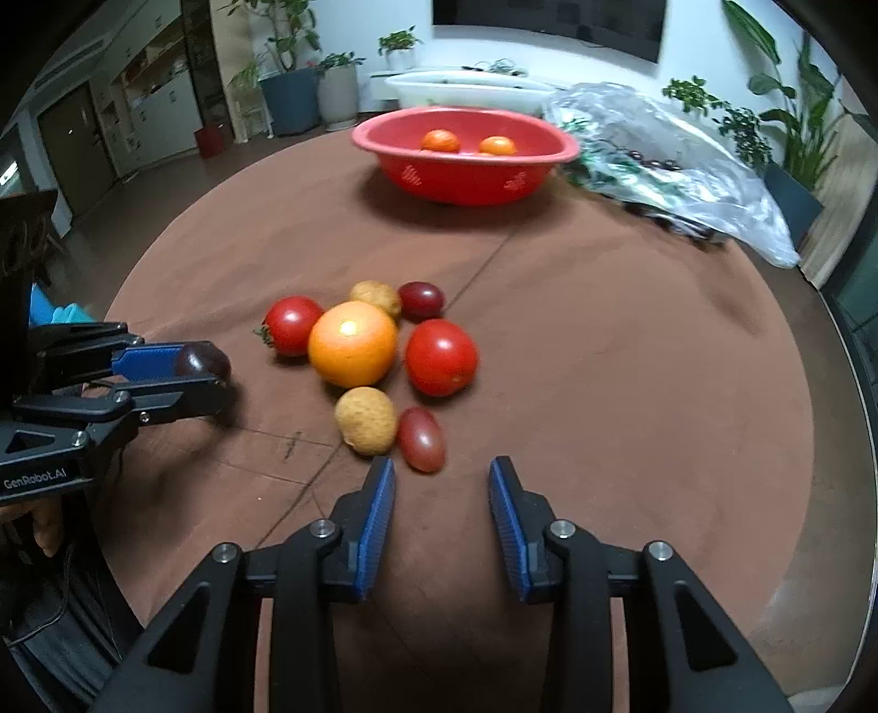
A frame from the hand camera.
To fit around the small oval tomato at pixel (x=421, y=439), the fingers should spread 1.8 cm.
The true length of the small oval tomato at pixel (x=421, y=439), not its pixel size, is 2.7 cm.
